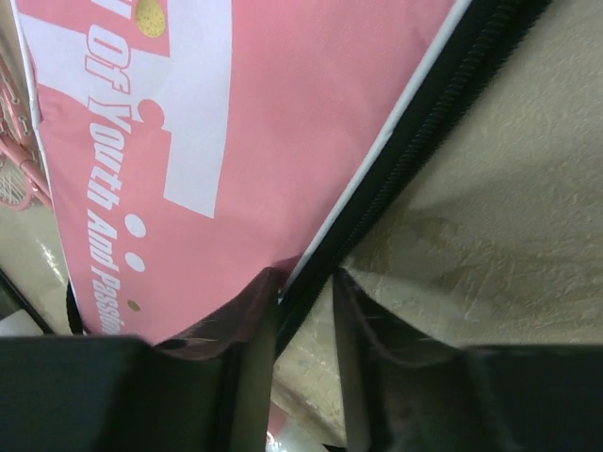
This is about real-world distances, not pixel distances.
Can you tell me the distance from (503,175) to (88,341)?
109 millimetres

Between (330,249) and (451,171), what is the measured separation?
0.150 ft

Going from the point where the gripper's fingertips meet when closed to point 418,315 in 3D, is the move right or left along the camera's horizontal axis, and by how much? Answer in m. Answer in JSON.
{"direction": "right", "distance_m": 0.046}

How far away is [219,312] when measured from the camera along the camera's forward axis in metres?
0.10

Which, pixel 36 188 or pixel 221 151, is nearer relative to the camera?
pixel 221 151

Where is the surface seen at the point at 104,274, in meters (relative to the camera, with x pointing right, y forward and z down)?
(-0.110, 0.198, 0.023)

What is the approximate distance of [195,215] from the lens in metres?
0.15

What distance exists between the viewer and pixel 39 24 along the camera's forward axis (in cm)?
14.4

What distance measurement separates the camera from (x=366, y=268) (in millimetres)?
152

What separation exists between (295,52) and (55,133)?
0.431 ft

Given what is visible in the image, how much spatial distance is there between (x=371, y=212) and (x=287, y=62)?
50 mm

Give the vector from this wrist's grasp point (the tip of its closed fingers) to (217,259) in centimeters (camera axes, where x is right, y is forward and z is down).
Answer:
(-3.7, 0.6, -0.6)

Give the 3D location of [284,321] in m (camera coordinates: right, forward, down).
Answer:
(-0.010, 0.155, 0.037)

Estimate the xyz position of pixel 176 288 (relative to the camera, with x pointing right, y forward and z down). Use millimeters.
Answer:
(-64, 179, 28)

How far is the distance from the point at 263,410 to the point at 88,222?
14.0cm

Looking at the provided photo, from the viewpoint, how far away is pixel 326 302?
175 millimetres

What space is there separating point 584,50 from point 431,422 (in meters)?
0.09

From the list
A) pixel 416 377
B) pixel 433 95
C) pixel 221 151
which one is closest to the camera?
pixel 416 377

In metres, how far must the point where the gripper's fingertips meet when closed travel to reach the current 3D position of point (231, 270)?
0.03

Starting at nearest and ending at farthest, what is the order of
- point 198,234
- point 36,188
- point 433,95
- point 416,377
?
point 416,377 < point 433,95 < point 198,234 < point 36,188

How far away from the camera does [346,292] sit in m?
0.11

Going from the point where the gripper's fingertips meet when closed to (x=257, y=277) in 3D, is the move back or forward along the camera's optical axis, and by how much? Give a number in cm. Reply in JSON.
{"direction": "back", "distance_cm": 1.9}

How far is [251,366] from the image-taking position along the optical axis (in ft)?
0.25

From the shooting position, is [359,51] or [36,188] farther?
[36,188]

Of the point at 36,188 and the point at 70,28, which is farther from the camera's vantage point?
the point at 36,188

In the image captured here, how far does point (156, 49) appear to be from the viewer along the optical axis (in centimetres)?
12.4

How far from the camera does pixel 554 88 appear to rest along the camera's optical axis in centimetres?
9.1
